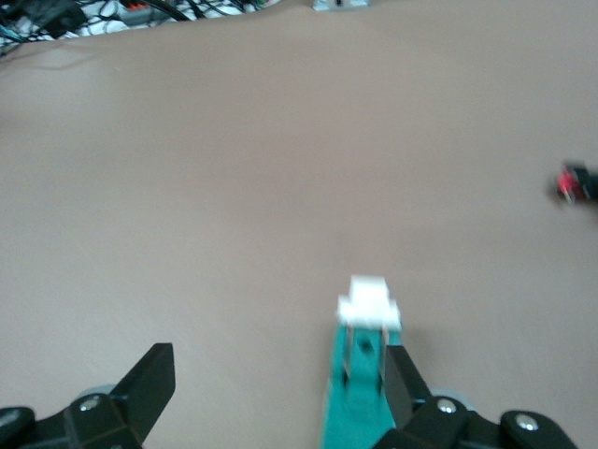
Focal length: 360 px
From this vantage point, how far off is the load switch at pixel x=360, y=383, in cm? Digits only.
22.5
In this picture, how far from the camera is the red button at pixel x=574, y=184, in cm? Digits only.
30.2
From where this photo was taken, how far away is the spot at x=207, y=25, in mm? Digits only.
607
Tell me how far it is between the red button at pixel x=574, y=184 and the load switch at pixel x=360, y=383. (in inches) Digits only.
9.7
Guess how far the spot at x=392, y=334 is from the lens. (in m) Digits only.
0.235
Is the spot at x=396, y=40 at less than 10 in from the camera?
no
